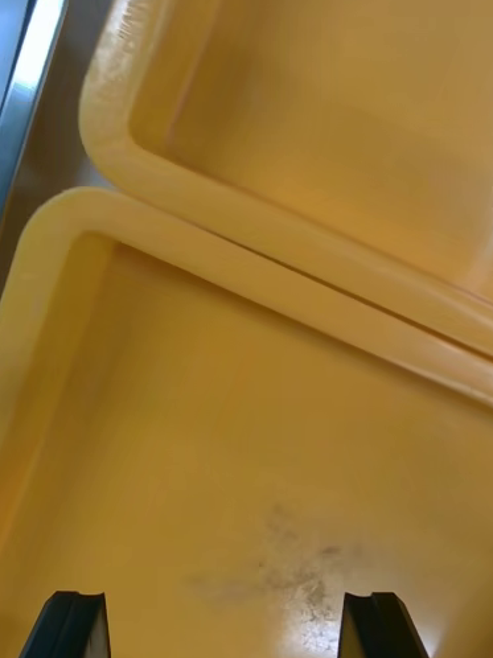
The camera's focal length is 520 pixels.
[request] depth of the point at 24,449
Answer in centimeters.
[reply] 24.7 centimetres
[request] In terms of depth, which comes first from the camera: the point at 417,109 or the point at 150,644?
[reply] The point at 417,109
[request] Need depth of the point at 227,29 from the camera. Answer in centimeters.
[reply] 22.3 centimetres
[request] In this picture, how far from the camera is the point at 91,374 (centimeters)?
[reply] 25.2 centimetres
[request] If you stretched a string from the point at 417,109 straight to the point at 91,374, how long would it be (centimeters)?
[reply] 19.1 centimetres
